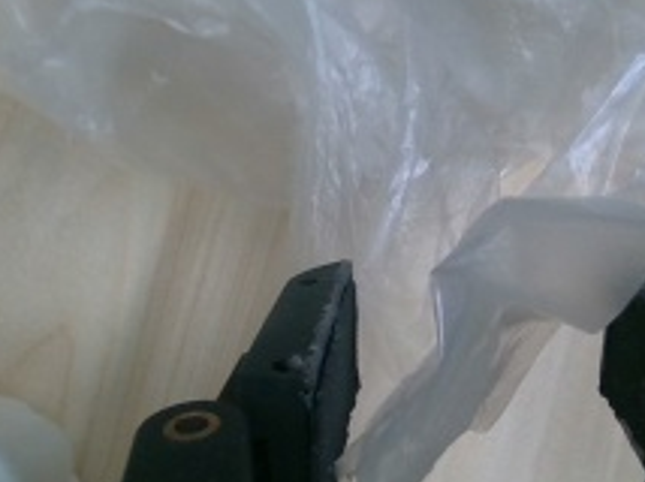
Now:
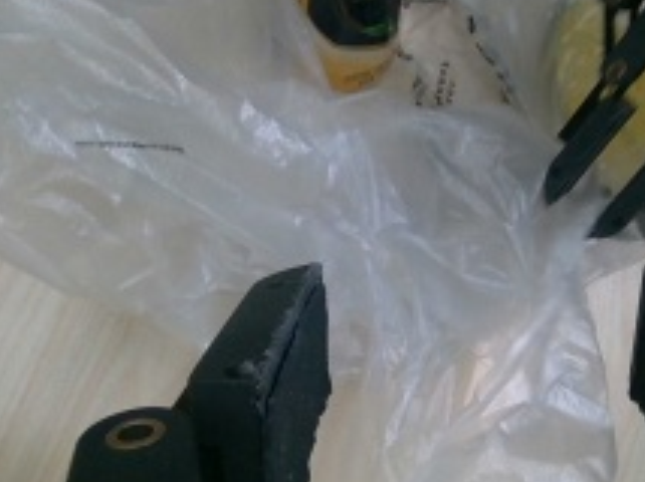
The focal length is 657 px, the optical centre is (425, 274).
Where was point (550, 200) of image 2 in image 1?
moved
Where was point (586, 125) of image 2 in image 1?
moved
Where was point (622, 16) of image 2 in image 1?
moved
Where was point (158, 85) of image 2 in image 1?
out of view
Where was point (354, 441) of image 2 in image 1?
hidden
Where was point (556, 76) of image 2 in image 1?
out of view
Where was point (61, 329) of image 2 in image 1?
out of view
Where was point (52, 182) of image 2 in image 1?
out of view
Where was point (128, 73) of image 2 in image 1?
out of view
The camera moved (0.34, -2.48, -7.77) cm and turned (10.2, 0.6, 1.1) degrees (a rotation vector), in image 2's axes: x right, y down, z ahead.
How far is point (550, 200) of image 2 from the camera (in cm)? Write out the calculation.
Same point in image 1: it moved, so can't triangulate
Depth ≈ 21.4 cm
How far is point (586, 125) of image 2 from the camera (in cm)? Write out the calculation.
Same point in image 1: it moved, so can't triangulate
Depth ≈ 20.7 cm
